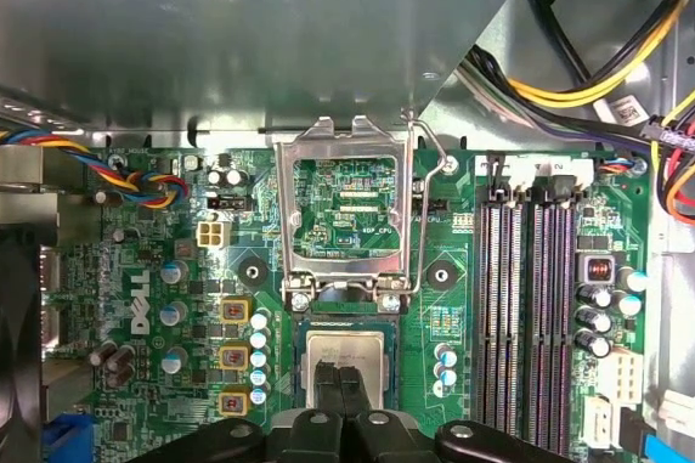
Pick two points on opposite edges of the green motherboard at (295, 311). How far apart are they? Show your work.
True span ≈ 23.5 cm
Edges: (53, 308), (643, 316)
Apparent span = sqrt((643 - 53)^2 + (316 - 308)^2) = 590 px
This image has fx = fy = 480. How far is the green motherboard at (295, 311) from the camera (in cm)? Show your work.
Distance = focal length * true span / apparent span = 480 * 23.5 / 590 = 19.1 cm
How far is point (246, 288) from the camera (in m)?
0.19
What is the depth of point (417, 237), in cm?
18.9
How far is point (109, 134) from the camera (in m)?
0.20
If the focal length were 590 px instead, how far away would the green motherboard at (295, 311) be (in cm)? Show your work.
Distance = focal length * true span / apparent span = 590 * 23.5 / 590 = 23.5 cm
